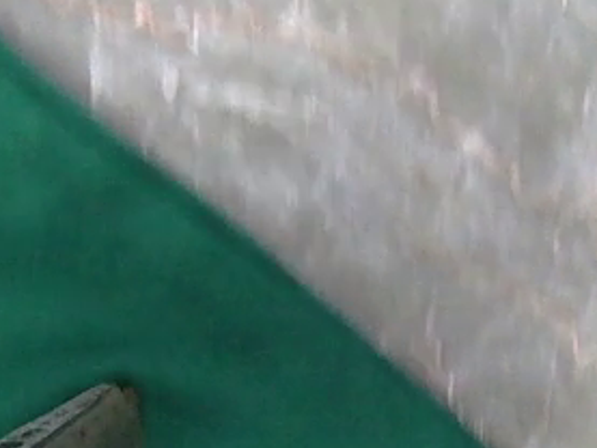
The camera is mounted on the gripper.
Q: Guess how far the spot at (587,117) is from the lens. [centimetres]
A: 16 centimetres
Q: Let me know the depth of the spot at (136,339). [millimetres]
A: 156 millimetres
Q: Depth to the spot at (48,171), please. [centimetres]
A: 16 centimetres
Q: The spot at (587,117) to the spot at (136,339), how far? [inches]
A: 3 inches
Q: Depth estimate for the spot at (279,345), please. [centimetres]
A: 16 centimetres
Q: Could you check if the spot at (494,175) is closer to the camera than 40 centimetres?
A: yes
